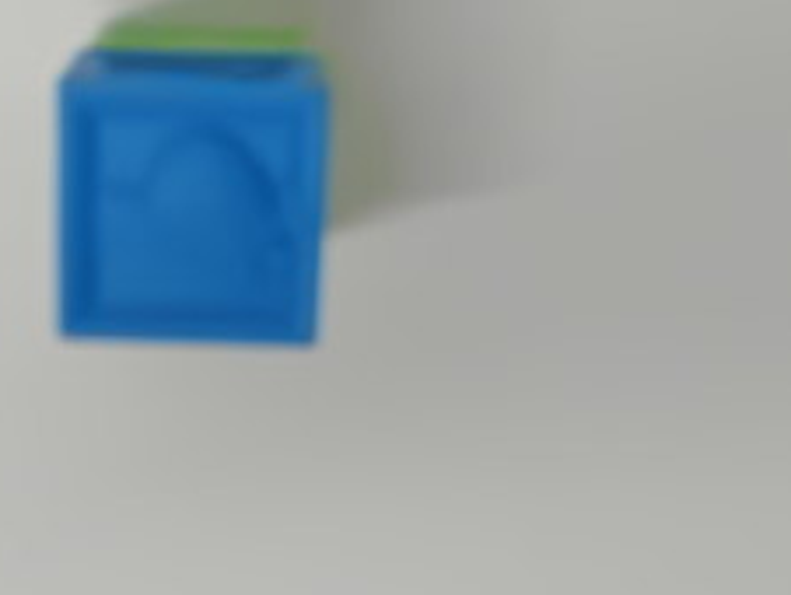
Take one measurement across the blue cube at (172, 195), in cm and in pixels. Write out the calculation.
Physical span ≈ 5.3 cm
Opposite edges: (59, 194), (322, 198)
Apparent span = √((322 - 59)² + (198 - 194)²) = 263 px
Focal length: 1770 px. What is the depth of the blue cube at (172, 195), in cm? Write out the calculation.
Depth = focal length · physical span / apparent span = 1770 · 5.3 / 263 = 35.7 cm
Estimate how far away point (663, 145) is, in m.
0.456
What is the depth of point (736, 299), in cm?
46.8
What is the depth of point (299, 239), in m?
0.360
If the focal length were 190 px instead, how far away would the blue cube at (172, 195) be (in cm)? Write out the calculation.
Depth = focal length · physical span / apparent span = 190 · 5.3 / 263 = 3.8 cm
